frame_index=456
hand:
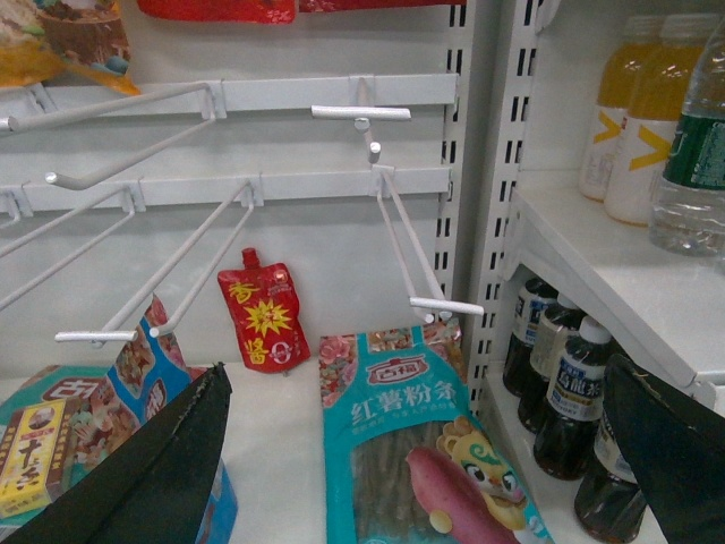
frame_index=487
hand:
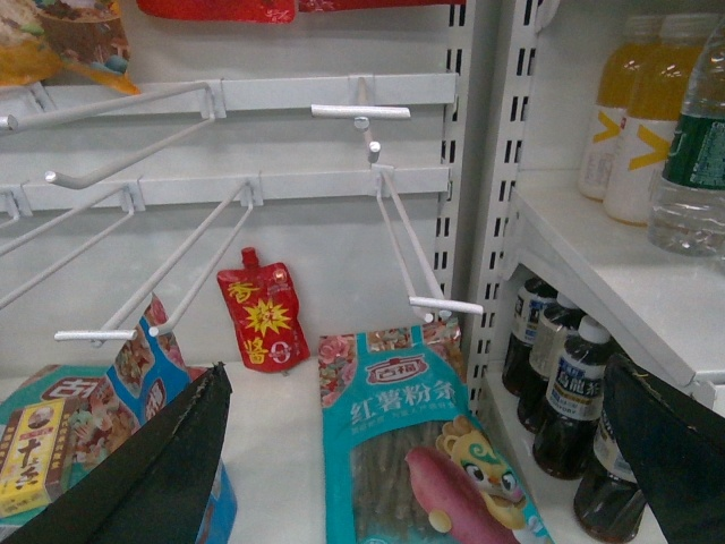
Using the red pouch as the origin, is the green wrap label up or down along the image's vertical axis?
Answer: up
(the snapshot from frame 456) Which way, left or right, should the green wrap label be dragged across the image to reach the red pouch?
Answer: left
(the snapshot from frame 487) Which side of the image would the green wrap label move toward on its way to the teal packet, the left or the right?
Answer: left
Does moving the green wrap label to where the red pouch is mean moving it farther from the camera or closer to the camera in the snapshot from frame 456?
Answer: farther
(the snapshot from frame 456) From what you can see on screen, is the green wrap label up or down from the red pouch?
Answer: up
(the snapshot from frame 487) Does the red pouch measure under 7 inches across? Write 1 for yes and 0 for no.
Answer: 1
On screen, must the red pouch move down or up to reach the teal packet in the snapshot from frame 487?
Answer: down
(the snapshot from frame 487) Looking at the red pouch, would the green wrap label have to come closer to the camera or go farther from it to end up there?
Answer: farther
